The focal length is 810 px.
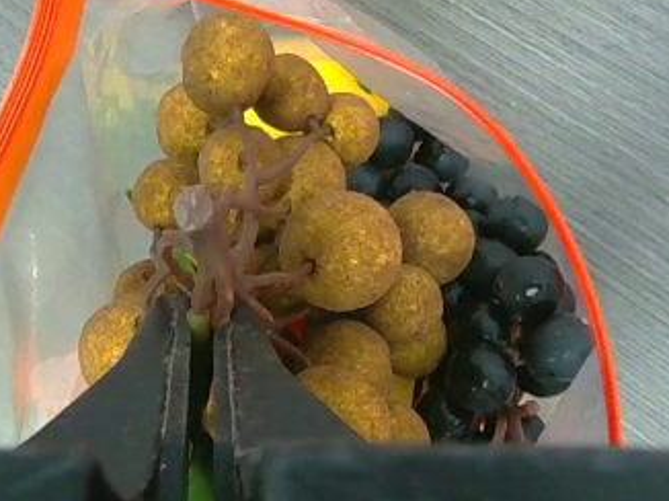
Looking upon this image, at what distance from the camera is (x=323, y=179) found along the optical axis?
17.8cm

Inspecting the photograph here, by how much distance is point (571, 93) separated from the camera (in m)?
0.352

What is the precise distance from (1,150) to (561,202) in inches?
10.54

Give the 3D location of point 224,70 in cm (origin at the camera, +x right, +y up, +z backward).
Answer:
(-2.2, 3.6, -15.9)

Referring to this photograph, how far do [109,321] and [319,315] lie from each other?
1.79 inches

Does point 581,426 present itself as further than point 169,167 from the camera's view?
Yes

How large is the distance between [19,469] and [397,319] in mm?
153

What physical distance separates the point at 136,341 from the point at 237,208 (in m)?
0.044

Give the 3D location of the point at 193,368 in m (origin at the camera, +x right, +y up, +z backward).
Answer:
(-0.021, -0.018, -0.122)

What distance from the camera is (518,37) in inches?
14.04

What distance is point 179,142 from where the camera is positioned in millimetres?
171

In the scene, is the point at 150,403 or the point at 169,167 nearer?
the point at 150,403

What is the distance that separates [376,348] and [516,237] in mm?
90

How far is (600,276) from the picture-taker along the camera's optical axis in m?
0.344

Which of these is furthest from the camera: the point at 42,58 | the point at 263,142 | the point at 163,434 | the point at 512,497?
the point at 263,142

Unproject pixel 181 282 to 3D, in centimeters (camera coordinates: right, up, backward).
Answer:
(-2.8, -0.6, -14.6)

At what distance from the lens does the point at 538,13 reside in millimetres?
356

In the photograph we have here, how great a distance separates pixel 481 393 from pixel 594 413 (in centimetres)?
13.2

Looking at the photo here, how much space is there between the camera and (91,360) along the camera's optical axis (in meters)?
0.161

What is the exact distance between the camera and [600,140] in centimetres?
34.8

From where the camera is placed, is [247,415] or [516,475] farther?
[247,415]

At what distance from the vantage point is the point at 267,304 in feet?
0.528

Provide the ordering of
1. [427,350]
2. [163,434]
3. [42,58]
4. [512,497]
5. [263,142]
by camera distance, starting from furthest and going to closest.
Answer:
1. [427,350]
2. [263,142]
3. [42,58]
4. [163,434]
5. [512,497]
